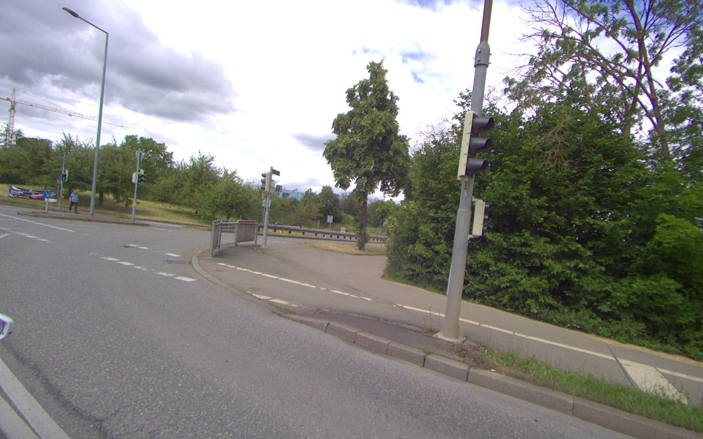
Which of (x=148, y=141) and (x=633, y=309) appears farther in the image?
(x=148, y=141)

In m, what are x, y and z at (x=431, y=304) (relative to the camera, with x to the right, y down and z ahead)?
(1.79, 1.67, 8.31)

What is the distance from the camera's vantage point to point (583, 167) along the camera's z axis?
351 inches

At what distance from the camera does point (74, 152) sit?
3873 centimetres

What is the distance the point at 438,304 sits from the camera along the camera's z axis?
8.34 meters

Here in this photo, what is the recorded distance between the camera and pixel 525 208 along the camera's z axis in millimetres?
9105

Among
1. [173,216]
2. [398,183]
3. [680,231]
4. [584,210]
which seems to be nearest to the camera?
[680,231]

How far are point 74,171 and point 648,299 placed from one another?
3984 cm

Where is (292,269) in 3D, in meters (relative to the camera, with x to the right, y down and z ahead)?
(-1.86, 1.18, 11.01)

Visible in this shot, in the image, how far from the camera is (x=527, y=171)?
8972 millimetres

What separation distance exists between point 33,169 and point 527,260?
1869 inches

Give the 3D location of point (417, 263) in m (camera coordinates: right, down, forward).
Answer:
(2.09, 1.09, 11.75)

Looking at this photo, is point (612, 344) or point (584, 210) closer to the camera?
point (612, 344)

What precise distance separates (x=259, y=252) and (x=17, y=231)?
25.9 ft

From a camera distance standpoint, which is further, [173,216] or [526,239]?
[173,216]

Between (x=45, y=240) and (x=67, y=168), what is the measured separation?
27.9 metres

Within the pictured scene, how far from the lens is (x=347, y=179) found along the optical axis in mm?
20380

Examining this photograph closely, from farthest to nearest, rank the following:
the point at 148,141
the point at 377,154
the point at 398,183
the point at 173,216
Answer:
the point at 148,141
the point at 173,216
the point at 398,183
the point at 377,154

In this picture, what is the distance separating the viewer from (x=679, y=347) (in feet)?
23.9

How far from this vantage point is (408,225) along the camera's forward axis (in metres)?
11.6

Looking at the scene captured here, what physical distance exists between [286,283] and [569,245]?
261 inches

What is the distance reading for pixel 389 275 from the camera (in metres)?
12.7

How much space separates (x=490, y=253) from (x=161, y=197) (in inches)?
1779
